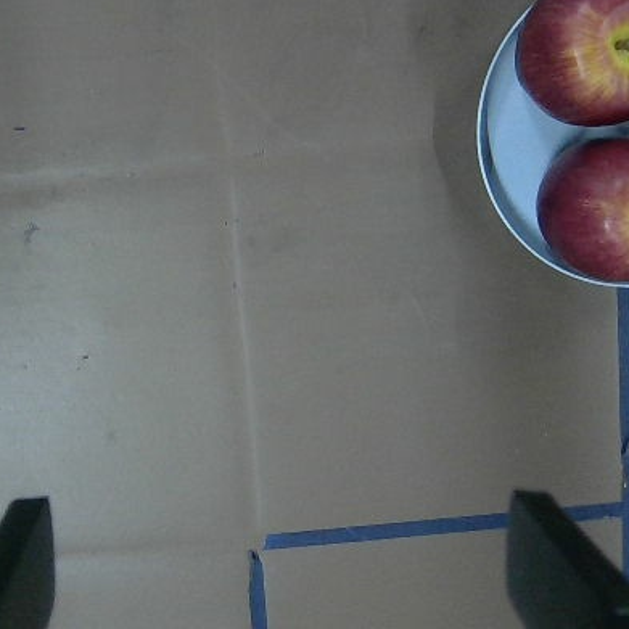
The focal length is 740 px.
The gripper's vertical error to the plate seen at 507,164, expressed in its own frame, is 7.8 cm up.
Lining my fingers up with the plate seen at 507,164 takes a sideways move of 15.4 cm to the right.
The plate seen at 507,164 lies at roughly 43.4 cm from the camera.
